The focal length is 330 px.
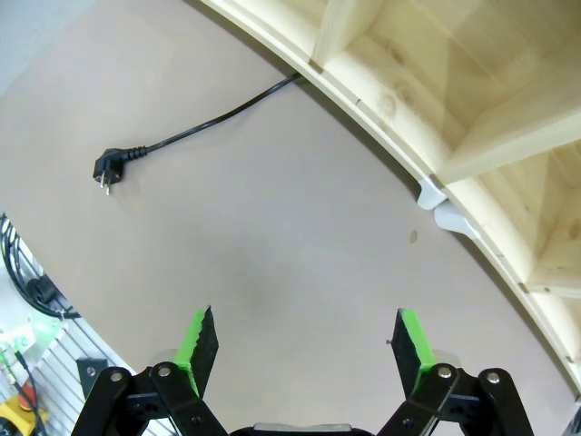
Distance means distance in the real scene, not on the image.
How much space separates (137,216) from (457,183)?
36.9 cm

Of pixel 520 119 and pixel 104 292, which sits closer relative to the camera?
pixel 520 119

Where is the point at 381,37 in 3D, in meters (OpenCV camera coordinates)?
(0.106, -0.222, 0.334)

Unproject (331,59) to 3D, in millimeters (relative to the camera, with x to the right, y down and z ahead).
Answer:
(44, -180, 323)

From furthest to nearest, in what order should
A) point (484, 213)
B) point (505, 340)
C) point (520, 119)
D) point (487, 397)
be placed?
point (505, 340), point (484, 213), point (520, 119), point (487, 397)

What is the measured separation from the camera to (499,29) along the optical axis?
0.276 metres

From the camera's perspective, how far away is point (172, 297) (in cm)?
35.6

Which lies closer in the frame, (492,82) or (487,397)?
(487,397)

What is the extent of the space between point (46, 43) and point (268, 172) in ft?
1.409

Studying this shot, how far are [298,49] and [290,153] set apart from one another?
0.122 m

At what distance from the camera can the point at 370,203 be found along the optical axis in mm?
390

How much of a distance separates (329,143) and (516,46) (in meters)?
0.266

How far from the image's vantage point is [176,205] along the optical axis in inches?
14.36

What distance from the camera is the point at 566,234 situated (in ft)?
1.044

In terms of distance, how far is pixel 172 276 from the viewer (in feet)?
1.174

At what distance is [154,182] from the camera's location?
364 millimetres

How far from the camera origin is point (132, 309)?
34.9 centimetres

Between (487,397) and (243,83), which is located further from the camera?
(243,83)

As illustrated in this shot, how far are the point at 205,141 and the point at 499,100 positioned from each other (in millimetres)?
354

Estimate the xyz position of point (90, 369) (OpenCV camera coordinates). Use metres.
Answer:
(-0.345, 0.245, 0.450)

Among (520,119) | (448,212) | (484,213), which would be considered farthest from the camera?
(448,212)

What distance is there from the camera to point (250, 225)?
1.223 ft

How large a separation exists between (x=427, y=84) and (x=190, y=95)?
0.286 m
